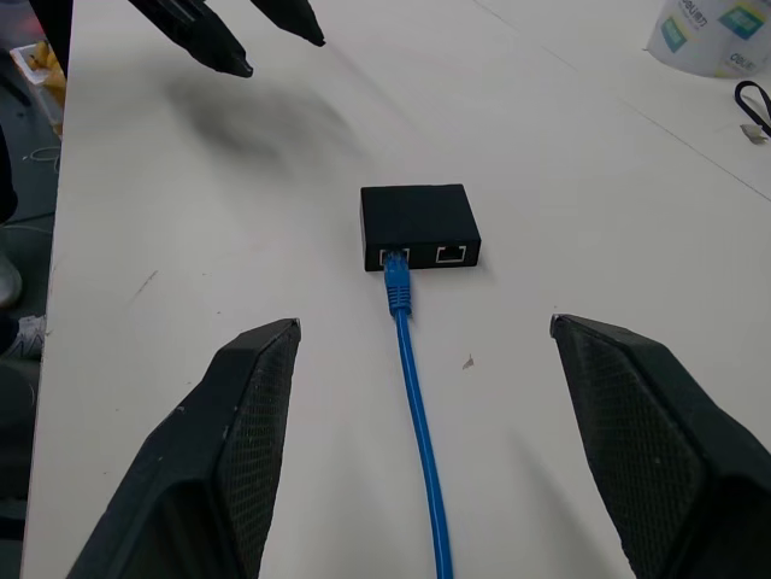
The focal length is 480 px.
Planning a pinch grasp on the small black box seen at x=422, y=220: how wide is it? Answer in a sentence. To fit around the small black box seen at x=422, y=220, the fingers should spread 2.2 inches.
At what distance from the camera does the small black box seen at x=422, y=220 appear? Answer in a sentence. The estimated depth of the small black box seen at x=422, y=220 from the camera is 9.2 inches.
